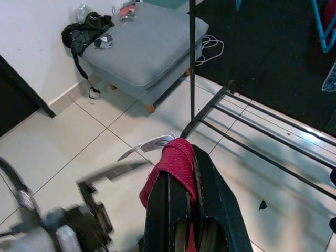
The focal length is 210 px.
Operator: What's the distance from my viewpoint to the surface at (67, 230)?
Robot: About 23.0 centimetres
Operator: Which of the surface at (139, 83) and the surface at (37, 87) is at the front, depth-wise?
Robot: The surface at (139, 83)
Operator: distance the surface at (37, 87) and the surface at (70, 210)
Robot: About 105.8 centimetres
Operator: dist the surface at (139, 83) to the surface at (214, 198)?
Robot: About 84.8 centimetres
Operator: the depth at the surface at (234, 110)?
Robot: About 110.5 centimetres
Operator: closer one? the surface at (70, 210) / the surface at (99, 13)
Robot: The surface at (70, 210)
